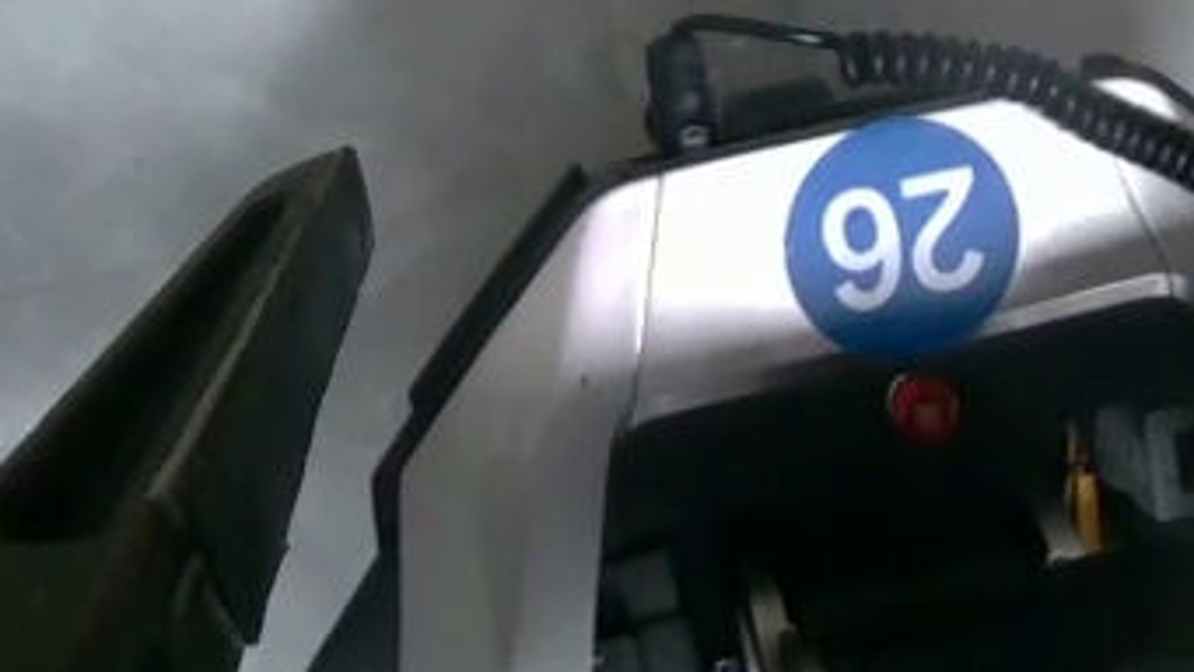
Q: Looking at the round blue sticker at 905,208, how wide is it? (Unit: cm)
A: Approximately 9.7 centimetres
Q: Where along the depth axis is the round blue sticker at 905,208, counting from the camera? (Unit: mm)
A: Approximately 455 millimetres
